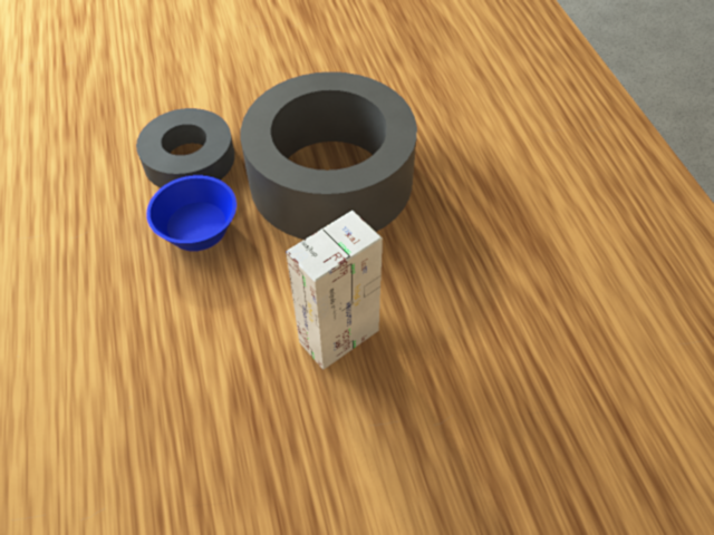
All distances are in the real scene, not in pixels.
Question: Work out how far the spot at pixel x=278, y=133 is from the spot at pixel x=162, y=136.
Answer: approx. 8.6 cm

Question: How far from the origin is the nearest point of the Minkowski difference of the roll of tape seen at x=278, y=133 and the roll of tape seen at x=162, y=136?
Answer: approx. 1.5 cm

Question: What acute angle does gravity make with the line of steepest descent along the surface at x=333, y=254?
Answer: approx. 90 degrees

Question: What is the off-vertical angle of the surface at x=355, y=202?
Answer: approx. 0 degrees

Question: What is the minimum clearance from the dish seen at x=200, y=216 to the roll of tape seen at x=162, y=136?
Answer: approx. 0.6 cm

